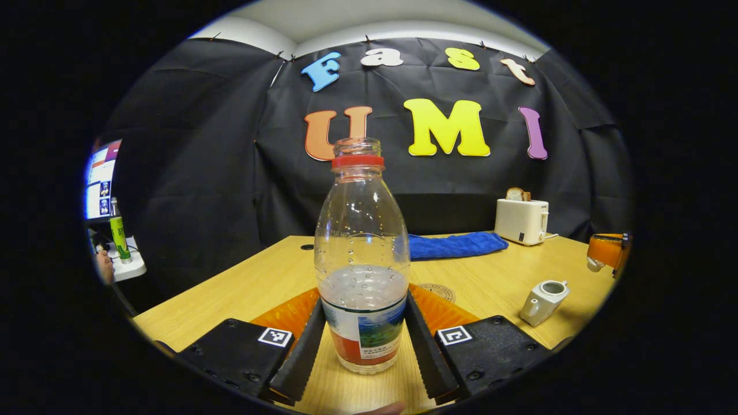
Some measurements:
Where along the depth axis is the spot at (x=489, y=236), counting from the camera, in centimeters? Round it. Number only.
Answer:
47
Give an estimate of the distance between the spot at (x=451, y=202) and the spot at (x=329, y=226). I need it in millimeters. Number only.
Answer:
620
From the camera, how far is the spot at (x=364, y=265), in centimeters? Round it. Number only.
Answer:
9
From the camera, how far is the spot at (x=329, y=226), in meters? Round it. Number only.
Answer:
0.09
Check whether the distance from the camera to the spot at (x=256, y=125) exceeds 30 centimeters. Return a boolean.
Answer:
true
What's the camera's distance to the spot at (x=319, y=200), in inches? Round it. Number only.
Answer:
27
